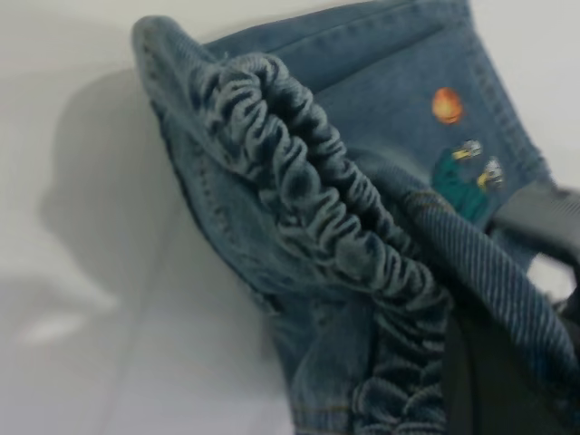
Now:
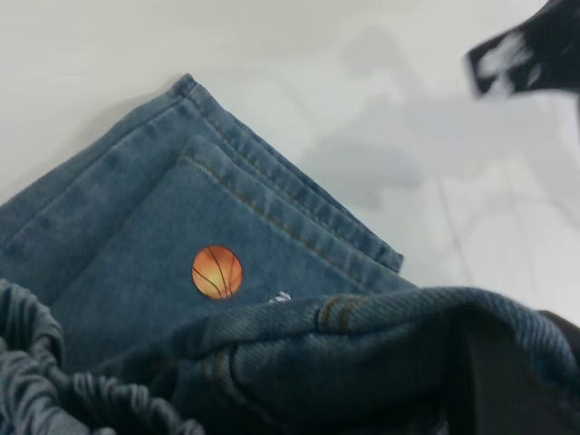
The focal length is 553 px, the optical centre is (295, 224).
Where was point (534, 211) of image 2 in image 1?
out of view
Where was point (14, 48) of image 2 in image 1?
out of view
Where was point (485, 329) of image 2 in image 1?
on the gripper
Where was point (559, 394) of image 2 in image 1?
on the gripper
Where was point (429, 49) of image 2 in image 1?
out of view
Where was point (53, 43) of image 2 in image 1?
out of view
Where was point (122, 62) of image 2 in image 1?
out of view
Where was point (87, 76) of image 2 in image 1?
out of view
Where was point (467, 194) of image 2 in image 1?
out of view
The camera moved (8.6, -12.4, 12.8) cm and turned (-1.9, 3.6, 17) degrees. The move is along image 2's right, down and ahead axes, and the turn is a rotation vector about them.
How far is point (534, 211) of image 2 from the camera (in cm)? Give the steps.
Same point in image 1: out of view, so can't triangulate
Estimated depth ≈ 44.3 cm
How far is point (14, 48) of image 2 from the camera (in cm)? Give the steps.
Same point in image 1: out of view, so can't triangulate
Estimated depth ≈ 29.6 cm
